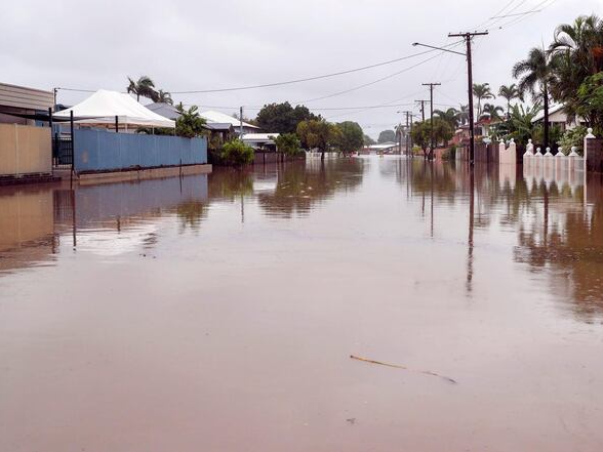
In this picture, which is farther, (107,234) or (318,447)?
(107,234)

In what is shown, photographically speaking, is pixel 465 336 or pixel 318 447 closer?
pixel 318 447

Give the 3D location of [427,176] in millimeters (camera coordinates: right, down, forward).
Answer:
(6399, -2508, 42896)

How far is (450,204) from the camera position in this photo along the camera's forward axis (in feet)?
71.3

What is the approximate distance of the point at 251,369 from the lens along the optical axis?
239 inches

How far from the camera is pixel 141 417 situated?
5135 mm

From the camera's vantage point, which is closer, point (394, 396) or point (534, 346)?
point (394, 396)

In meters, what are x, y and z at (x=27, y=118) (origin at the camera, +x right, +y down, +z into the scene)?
(-11.00, -4.32, 34.57)

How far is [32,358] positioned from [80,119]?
1421 inches

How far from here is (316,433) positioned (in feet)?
15.8

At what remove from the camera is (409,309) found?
808cm

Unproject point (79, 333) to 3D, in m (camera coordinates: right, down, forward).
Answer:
(-1.87, 0.91, 7.22)

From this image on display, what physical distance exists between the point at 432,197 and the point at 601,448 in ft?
67.8

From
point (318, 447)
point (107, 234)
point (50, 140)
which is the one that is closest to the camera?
point (318, 447)

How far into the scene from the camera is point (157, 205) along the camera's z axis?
71.2 feet

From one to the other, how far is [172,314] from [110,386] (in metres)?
2.23

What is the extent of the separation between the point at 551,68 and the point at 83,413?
1966 inches

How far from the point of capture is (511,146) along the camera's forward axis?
205ft

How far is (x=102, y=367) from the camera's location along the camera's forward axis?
619cm

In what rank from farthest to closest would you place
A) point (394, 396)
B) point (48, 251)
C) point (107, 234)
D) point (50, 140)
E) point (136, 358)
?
point (50, 140) > point (107, 234) > point (48, 251) > point (136, 358) > point (394, 396)

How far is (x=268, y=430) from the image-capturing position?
16.0 feet

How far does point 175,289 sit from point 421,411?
4599mm

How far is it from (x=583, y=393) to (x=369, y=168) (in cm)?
5905
